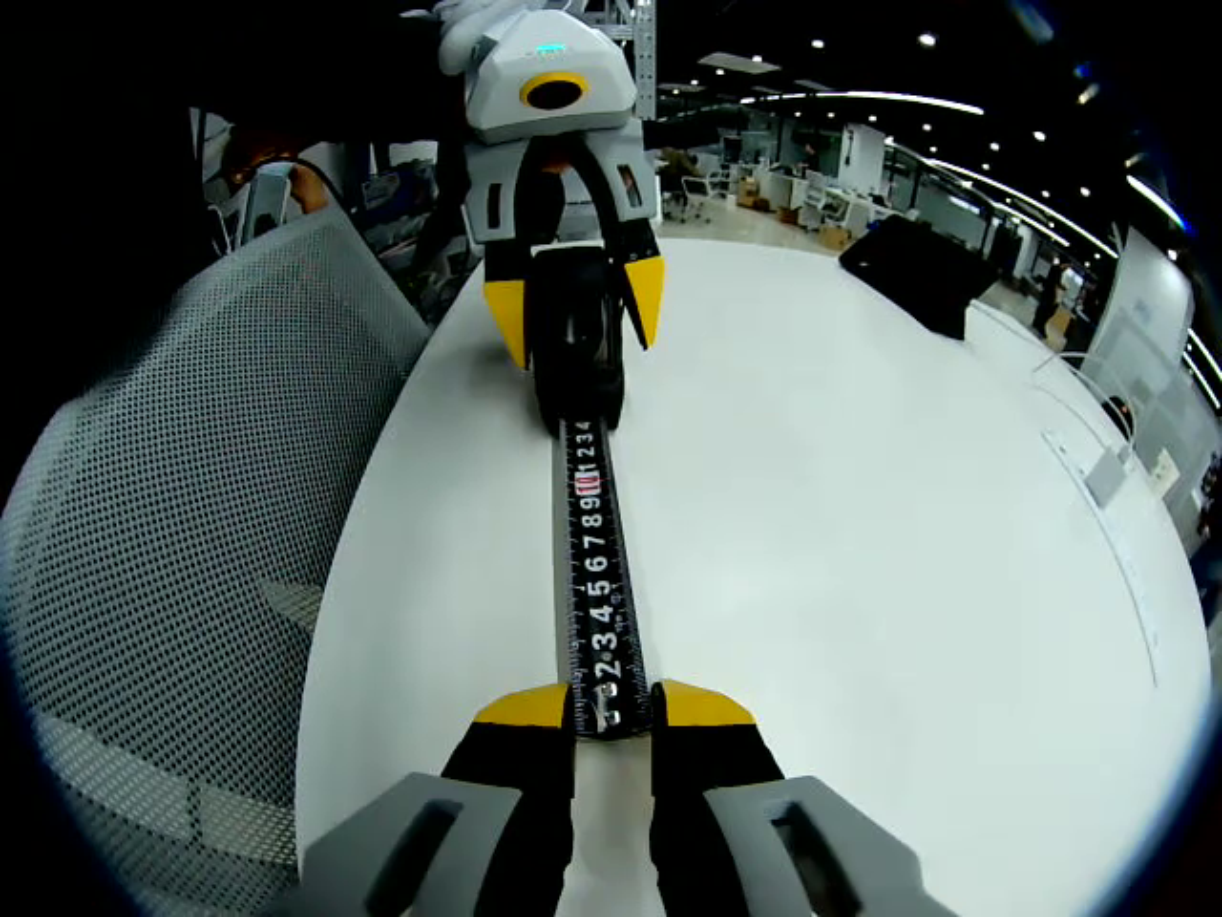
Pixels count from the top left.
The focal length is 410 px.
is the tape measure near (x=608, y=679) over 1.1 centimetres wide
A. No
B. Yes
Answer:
B.
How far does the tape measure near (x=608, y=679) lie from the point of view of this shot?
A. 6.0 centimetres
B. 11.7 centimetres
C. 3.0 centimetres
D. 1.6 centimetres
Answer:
B.
